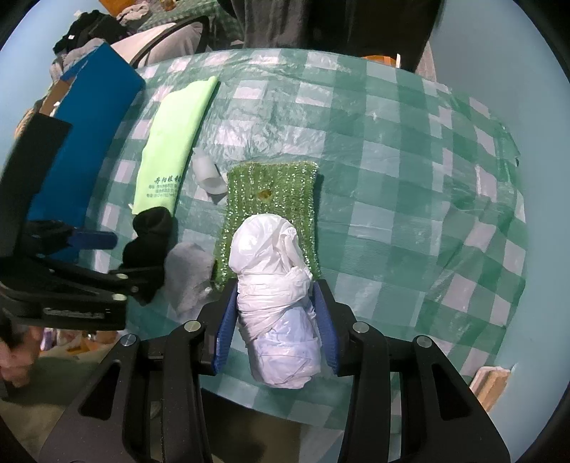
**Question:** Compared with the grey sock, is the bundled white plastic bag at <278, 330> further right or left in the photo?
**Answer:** right

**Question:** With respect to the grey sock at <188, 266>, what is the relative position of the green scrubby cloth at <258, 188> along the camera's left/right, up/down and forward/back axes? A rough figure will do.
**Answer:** right by 0.05 metres, then up by 0.06 metres, then forward by 0.01 metres

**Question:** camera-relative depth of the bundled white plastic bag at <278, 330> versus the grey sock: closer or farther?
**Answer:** closer

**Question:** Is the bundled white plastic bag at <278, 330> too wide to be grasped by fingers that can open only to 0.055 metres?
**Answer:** no

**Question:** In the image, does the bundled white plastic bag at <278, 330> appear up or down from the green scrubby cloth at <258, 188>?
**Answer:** down

